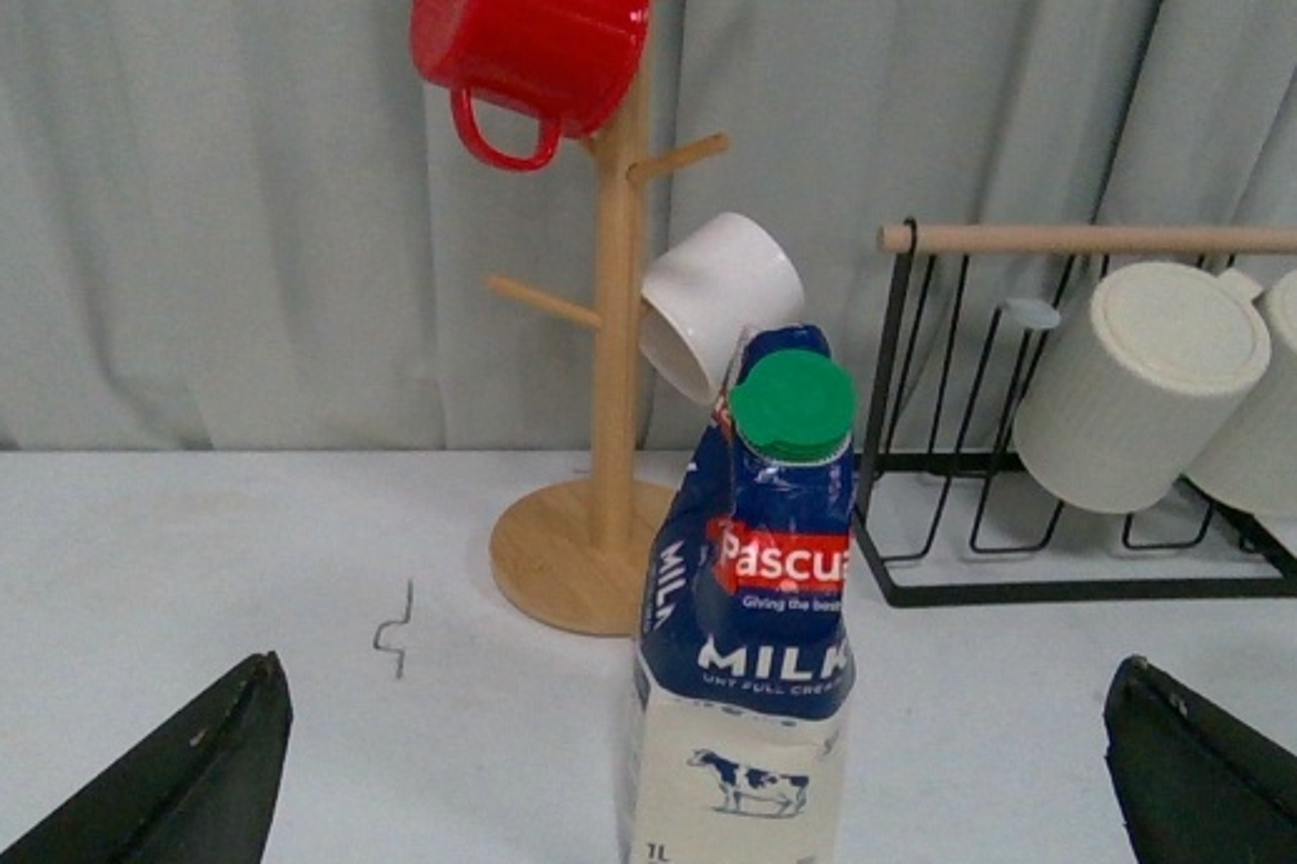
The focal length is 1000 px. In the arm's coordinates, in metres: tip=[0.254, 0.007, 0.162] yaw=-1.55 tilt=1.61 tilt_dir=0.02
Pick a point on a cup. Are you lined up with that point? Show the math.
Cup: at (529, 13)
Going straight down, the gripper lands: below the image
Offset right in the image ≈ -0.029 m
Offset up in the image ≈ 0.301 m
Image right, in the arm's axes = (cos(yaw), sin(yaw)) = (cos(-1.55), sin(-1.55)) = (0.021, -1.000)
Image up, in the arm's axes = (-sin(yaw), cos(yaw)) = (1.000, 0.021)
Move = offset right · image right + offset up · image up = -0.029 · (0.021, -1.000) + 0.301 · (1.000, 0.021) = (0.300, 0.035) m
New position = tip + move = (0.254, 0.007) + (0.300, 0.035) = (0.554, 0.042) m
Distance to move = √(0.300² + 0.035²) = 0.302 m
Lined up (within 0.02 m)? 0.302 ≥ 0.02, so no
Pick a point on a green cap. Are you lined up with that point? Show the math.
Green cap: at (792, 406)
Going straight down, the gripper lands: below the image
Offset right in the image ≈ 0.047 m
Offset up in the image ≈ 0.156 m
Image right, in the arm's axes = (cos(yaw), sin(yaw)) = (cos(-1.55), sin(-1.55)) = (0.021, -1.000)
Image up, in the arm's axes = (-sin(yaw), cos(yaw)) = (1.000, 0.021)
Move = offset right · image right + offset up · image up = 0.047 · (0.021, -1.000) + 0.156 · (1.000, 0.021) = (0.157, -0.044) m
New position = tip + move = (0.254, 0.007) + (0.157, -0.044) = (0.411, -0.037) m
Distance to move = √(0.157² + (-0.044)²) = 0.163 m
Lined up (within 0.02 m)? 0.163 ≥ 0.02, so no
